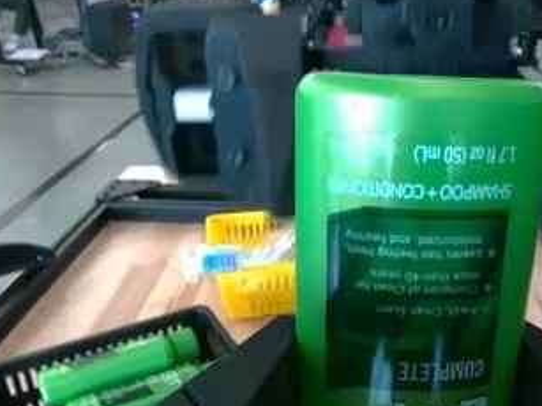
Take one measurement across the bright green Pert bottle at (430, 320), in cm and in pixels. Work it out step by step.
Actual span: about 3.4 cm
Opposite edges: (298, 320), (524, 321)
Span in pixels = sqrt((524 - 298)^2 + (321 - 320)^2) = 226 px
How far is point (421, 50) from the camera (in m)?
0.18
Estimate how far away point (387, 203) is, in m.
0.07
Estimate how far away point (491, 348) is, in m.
0.08
